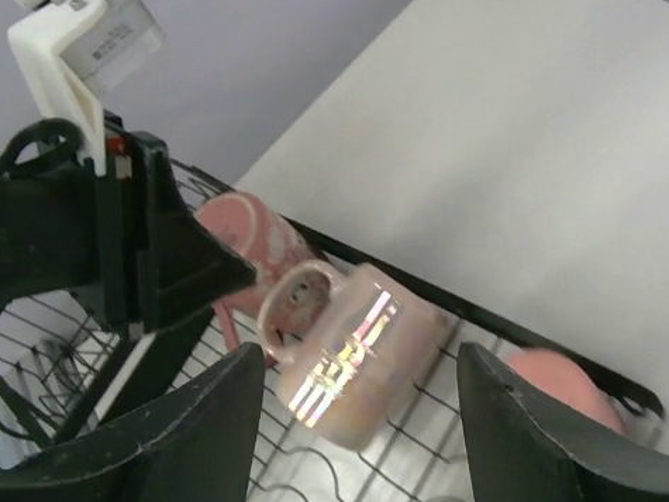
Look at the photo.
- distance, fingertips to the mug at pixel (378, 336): 9 inches
